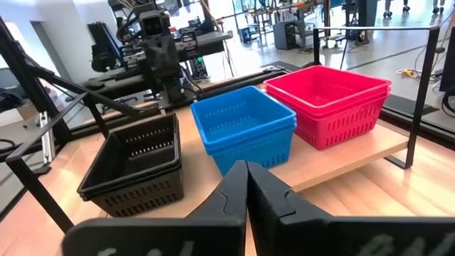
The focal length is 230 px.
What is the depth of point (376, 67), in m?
3.332
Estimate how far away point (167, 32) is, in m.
0.554
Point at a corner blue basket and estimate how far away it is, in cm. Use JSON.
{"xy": [245, 123], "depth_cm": 40.5}
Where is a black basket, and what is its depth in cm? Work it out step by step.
Position in the image: (131, 183)
Edges: (79, 186), (181, 155)
Apparent size = √((181 − 79)² + (186 − 155)²) = 107 px
True size ≈ 11.6 cm
Distance from the camera = focal length × true size / apparent size = 230 × 11.6 / 107 = 24.9 cm
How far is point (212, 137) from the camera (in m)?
0.396
